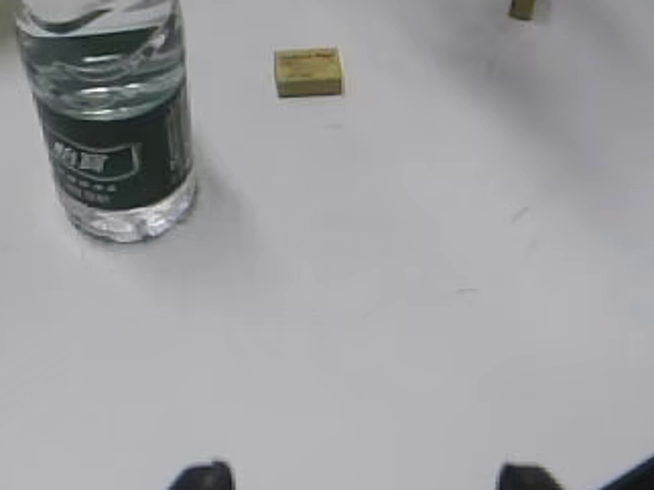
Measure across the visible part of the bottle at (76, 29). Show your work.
Physical size ≈ 5.7 cm
Opposite edges: (16, 35), (182, 21)
Size in pixels = √((182 - 16)² + (35 - 21)²) = 167 px
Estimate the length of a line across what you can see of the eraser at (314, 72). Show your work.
Physical size ≈ 3.2 cm
Opposite edges: (274, 74), (341, 71)
Size in pixels = √((341 - 274)² + (74 - 71)²) = 67 px
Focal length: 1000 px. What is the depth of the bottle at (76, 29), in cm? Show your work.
Distance = focal length × physical size / size in pixels = 1000 × 5.7 / 167 = 34.1 cm
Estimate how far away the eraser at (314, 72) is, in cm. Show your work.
Distance = focal length × physical size / size in pixels = 1000 × 3.2 / 67 = 47.8 cm
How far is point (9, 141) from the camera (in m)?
0.455
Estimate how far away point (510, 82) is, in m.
0.501
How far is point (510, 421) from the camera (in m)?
0.391
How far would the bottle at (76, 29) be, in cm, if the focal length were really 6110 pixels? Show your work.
Distance = focal length × physical size / size in pixels = 6110 × 5.7 / 167 = 208.5 cm
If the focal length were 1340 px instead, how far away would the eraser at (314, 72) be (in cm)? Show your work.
Distance = focal length × physical size / size in pixels = 1340 × 3.2 / 67 = 64.0 cm
